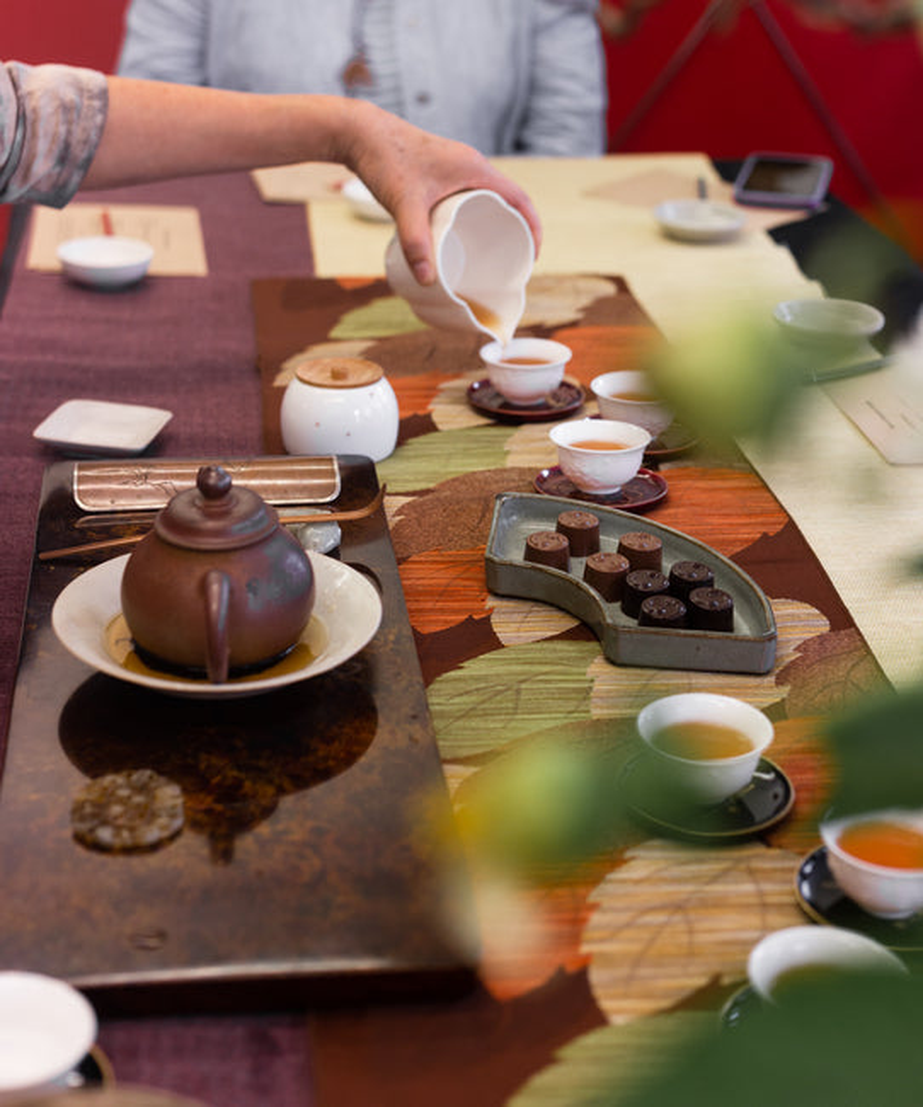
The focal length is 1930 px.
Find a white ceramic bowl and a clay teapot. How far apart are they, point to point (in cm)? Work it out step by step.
White ceramic bowl: at (814, 956), depth: about 78.6 cm
Clay teapot: at (217, 583), depth: about 98.6 cm
Gap in the image plane: about 30.7 cm
Depth gap = 98.6 - 78.6 = 20.0 cm
Straight-line distance = sqrt(gap in the image plane^2 + depth gap^2) = sqrt(30.7^2 + 20.0^2) = 36.6 cm
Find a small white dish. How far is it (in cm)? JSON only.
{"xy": [321, 634], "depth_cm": 107.3}
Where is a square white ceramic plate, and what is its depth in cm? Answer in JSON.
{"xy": [103, 426], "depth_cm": 138.3}
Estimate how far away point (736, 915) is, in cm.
92.1
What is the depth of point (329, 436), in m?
1.35
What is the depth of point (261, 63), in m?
2.29
